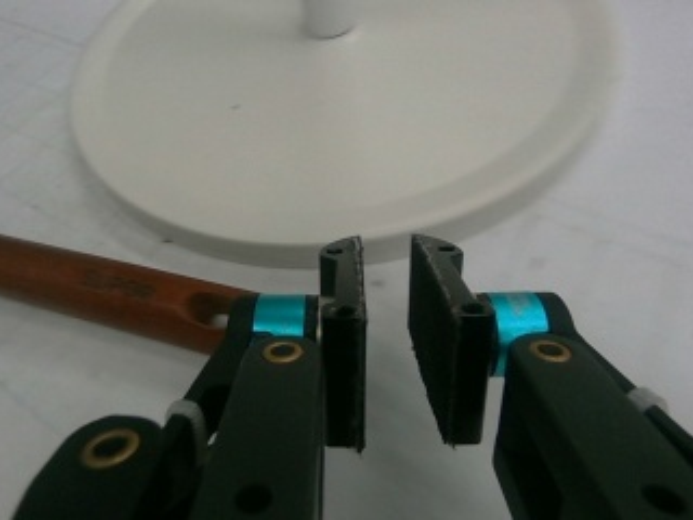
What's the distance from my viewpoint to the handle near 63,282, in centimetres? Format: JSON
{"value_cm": 12.4}
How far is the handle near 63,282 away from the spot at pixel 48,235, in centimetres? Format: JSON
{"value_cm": 4.2}
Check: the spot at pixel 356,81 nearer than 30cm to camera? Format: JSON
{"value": true}
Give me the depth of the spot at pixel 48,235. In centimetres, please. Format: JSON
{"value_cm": 15.5}
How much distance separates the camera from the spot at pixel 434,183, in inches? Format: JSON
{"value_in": 5.4}
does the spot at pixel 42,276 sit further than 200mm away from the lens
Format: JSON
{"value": false}
